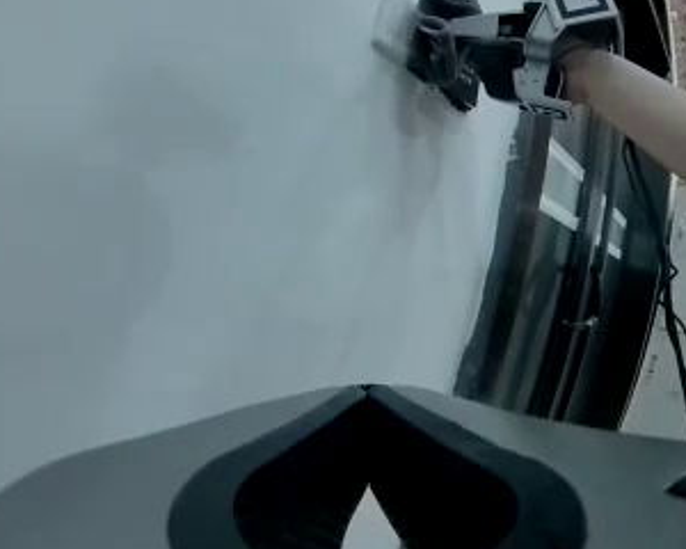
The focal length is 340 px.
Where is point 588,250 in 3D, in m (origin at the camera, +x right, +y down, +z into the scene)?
(0.844, -0.050, 1.032)

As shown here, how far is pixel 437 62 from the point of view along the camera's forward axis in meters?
0.331

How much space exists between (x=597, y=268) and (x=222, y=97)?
131.4cm

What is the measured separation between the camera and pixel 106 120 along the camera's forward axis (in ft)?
0.687

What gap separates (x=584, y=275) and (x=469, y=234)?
0.887 metres

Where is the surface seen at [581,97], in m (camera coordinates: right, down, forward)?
(0.240, -0.167, 0.266)

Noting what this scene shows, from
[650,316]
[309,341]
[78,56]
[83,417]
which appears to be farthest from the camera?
[650,316]

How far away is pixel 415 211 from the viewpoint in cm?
39.2

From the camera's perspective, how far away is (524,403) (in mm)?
1149

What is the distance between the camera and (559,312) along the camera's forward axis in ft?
3.658

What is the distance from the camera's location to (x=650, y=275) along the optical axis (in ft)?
4.661

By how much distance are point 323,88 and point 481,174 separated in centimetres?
25.9

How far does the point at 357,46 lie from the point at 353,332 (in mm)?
306

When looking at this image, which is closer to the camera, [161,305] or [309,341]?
[161,305]

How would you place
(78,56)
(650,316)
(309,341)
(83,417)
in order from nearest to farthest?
1. (78,56)
2. (83,417)
3. (309,341)
4. (650,316)

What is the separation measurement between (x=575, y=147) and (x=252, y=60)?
1.127 m

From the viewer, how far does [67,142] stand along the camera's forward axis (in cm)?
19.9

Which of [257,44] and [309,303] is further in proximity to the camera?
[309,303]

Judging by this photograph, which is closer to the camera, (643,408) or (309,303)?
(309,303)

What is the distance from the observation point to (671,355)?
1.358 metres

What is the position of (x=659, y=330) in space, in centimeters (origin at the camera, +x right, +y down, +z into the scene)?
(161.3, 37.6, 141.6)

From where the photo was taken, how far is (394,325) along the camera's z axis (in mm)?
412

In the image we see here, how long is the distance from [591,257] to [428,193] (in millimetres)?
995
